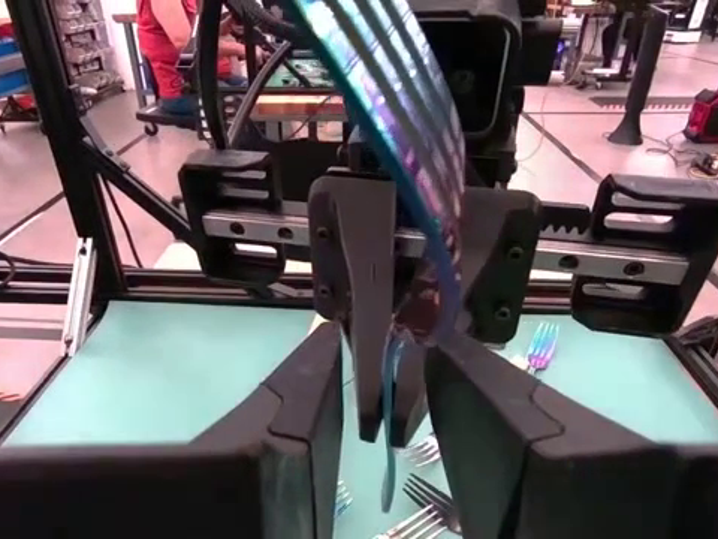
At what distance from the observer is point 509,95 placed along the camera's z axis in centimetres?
17.4

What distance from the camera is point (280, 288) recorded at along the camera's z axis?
26.42 inches

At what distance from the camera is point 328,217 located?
0.543 ft

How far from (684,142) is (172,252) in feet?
14.965

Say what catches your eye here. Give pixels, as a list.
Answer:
- fork (398, 165)

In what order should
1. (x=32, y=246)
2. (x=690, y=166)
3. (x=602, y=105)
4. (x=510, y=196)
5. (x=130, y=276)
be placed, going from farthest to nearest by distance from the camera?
(x=602, y=105)
(x=690, y=166)
(x=32, y=246)
(x=130, y=276)
(x=510, y=196)

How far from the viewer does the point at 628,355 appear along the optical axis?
23.48 inches

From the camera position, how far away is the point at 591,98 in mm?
5084

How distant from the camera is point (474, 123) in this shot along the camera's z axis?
182 mm

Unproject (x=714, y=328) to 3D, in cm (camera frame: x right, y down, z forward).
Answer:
(41.8, 7.0, 59.8)

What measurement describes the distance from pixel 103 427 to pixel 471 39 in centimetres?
49.2

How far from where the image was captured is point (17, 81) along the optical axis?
11.825 ft

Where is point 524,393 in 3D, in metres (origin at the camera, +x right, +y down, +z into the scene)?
(0.024, 0.018, 0.073)

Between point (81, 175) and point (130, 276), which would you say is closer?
point (81, 175)

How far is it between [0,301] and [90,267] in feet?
0.616

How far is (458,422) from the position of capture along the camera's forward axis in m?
0.083

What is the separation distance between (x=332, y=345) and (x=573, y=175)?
146.70 inches

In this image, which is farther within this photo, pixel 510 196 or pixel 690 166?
pixel 690 166
